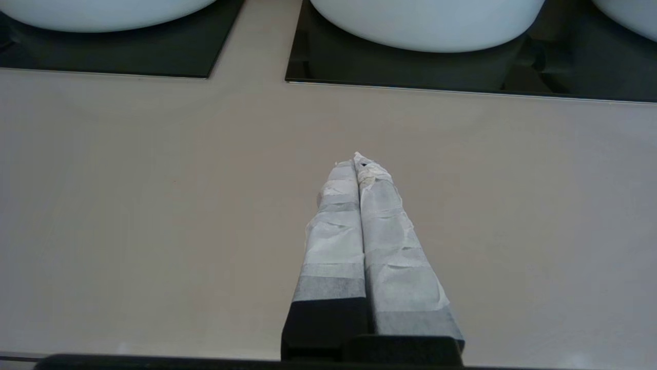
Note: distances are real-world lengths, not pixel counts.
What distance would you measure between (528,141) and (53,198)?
40.9cm

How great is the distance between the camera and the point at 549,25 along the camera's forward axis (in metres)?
0.416

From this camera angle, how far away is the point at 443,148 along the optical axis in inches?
11.45

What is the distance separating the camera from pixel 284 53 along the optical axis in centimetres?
37.8

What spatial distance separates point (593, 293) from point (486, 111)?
0.175m

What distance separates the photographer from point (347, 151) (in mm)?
293

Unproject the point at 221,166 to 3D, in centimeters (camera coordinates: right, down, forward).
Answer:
(-9.2, -1.7, 28.1)

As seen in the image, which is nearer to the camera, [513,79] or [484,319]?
[484,319]

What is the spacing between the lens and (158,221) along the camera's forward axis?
0.249m

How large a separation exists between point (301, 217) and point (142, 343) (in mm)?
129

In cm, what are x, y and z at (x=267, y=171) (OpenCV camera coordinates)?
(-5.2, -1.2, 27.7)

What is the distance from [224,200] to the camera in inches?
10.31

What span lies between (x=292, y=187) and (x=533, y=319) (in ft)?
0.632

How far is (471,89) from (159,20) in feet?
1.211

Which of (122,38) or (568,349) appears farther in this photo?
(122,38)

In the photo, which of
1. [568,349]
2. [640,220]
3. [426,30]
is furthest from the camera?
[426,30]

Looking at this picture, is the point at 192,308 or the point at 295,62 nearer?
the point at 192,308

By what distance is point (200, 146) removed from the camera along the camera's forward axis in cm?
29.4

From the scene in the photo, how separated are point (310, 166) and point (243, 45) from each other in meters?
0.201

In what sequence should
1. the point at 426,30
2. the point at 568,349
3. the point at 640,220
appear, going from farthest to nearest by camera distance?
1. the point at 426,30
2. the point at 640,220
3. the point at 568,349

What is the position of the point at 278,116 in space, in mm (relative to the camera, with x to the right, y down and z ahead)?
(-49, -66, 316)

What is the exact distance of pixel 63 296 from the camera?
0.216m

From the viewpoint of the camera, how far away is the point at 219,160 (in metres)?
0.284
